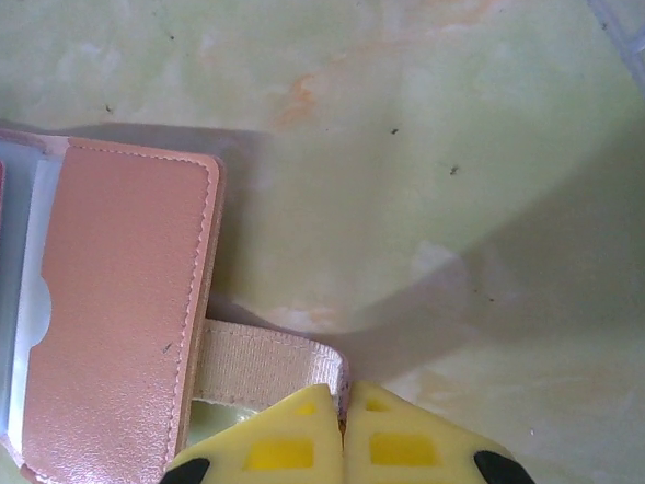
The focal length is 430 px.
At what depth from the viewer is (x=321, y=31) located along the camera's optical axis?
10.8 centimetres

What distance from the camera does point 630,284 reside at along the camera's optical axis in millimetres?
83

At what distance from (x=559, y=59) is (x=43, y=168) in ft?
0.450

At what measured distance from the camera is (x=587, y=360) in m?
0.086

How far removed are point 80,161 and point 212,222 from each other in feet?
0.147

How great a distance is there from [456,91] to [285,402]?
77 millimetres

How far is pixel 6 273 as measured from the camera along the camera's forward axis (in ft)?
0.416

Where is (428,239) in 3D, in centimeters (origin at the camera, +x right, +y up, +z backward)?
(2.5, 0.1, -9.8)

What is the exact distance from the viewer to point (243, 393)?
109 millimetres

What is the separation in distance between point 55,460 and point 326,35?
0.132 m

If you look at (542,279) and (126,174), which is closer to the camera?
(542,279)

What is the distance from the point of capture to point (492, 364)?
0.093 meters

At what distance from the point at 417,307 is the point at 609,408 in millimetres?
43

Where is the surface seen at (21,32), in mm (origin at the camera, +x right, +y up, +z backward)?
(-105, 73, -149)

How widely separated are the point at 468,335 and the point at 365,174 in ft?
0.145

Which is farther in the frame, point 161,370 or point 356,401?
point 161,370

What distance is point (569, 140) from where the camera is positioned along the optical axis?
0.287ft

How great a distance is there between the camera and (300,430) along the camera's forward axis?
0.236 feet

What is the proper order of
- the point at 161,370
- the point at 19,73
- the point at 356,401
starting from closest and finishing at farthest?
the point at 356,401 → the point at 161,370 → the point at 19,73

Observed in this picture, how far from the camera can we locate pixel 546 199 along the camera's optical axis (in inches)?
3.50

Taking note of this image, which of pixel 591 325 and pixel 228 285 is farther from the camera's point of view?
pixel 228 285

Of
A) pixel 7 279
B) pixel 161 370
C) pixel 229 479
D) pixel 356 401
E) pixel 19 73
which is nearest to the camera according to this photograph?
pixel 229 479

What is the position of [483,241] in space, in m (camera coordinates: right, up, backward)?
(0.036, 0.000, -0.093)
